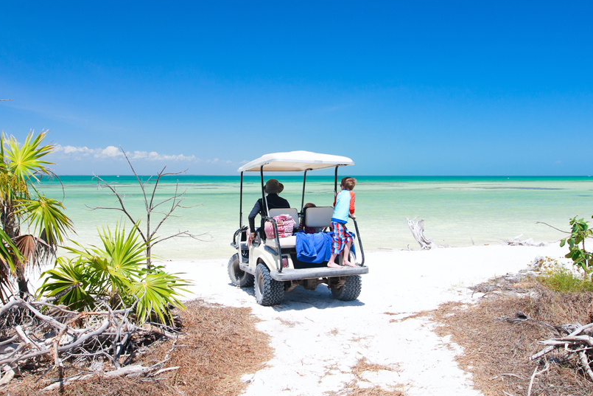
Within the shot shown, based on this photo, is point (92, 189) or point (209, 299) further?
point (92, 189)

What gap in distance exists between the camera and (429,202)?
3099 centimetres

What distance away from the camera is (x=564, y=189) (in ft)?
175

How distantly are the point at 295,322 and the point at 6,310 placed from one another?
3.28 meters

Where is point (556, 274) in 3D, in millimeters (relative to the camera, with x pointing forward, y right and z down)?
(7261, 4010, 1174)

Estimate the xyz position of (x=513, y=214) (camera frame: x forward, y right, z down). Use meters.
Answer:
(22.74, 10.56, 0.77)

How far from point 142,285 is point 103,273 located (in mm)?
439

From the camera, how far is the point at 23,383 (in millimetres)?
3561

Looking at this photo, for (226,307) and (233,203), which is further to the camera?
(233,203)

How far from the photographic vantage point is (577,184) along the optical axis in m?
75.4

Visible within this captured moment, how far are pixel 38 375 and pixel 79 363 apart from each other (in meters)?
0.31

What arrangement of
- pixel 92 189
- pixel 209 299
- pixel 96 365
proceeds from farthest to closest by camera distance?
pixel 92 189 > pixel 209 299 > pixel 96 365

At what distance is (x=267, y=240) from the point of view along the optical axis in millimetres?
6948

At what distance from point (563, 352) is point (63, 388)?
420 cm

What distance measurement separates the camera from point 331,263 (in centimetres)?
673

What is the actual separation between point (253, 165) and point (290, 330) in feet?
8.28

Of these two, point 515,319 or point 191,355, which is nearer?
point 191,355

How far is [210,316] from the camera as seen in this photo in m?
6.04

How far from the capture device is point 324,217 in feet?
23.5

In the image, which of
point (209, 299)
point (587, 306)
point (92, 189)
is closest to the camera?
point (587, 306)

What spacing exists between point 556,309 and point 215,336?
3.91 m

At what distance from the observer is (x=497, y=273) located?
340 inches

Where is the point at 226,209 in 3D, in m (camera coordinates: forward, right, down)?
(24.60, -3.70, 0.60)
